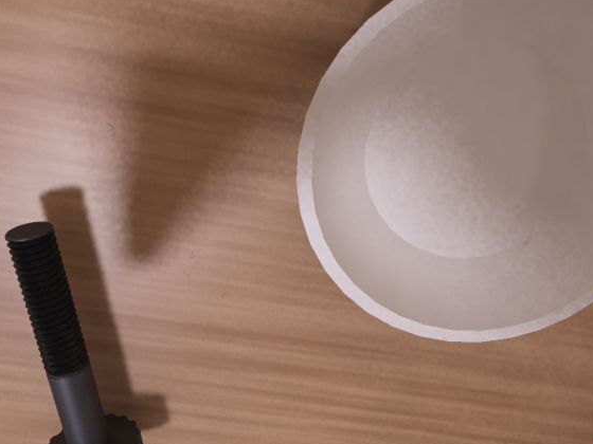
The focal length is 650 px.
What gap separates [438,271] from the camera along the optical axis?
0.150m

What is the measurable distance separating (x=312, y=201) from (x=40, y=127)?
0.202 ft

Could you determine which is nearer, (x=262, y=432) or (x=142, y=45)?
(x=142, y=45)

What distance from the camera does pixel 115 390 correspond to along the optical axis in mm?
167

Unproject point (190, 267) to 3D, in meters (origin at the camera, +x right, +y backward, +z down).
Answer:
(-0.025, -0.155, 0.011)

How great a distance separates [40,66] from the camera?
13.7 centimetres

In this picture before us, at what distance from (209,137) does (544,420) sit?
118mm

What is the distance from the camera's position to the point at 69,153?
0.144 meters

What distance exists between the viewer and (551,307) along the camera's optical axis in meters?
0.144

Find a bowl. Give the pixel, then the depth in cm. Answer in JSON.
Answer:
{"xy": [492, 153], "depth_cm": 14.3}

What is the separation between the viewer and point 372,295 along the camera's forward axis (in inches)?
5.57

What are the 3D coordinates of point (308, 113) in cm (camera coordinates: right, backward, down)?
(0.2, -12.5, -2.1)

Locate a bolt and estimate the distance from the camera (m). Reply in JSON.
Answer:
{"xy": [70, 373], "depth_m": 0.146}

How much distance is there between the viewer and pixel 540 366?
169mm

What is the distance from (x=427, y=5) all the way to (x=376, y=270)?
0.057m

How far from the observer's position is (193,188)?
0.484 feet

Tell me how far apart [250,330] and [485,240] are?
61 millimetres
